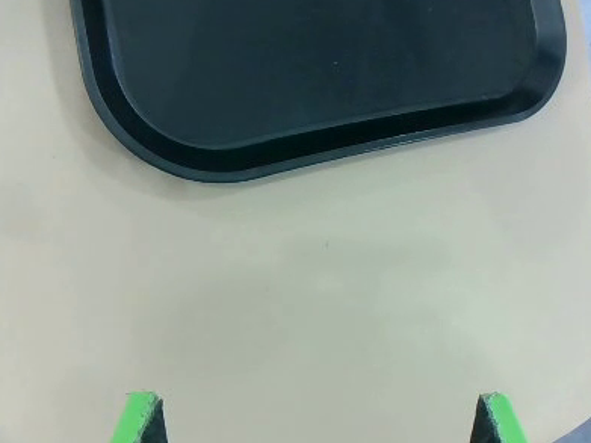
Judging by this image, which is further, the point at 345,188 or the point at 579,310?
the point at 579,310

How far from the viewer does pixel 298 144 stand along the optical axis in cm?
24.6

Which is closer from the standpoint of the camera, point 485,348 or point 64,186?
point 64,186

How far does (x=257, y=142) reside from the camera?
0.797 feet

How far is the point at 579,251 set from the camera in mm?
329

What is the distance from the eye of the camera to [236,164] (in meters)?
0.23

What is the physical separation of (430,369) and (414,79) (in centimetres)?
15.9

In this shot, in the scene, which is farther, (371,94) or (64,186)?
(371,94)

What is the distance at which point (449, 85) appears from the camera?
277mm

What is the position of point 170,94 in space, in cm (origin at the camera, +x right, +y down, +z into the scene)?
(-5.4, -5.5, 22.7)

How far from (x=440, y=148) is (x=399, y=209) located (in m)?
0.04

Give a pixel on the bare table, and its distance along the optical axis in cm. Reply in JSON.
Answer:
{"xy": [289, 313], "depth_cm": 26.1}

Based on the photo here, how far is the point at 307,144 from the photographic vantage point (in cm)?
24.7

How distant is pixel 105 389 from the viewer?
0.757ft

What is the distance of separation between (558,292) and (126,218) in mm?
267

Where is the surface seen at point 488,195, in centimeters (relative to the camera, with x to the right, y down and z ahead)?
(10.9, -1.6, 29.7)

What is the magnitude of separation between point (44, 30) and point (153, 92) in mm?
57

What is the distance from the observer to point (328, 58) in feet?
0.82
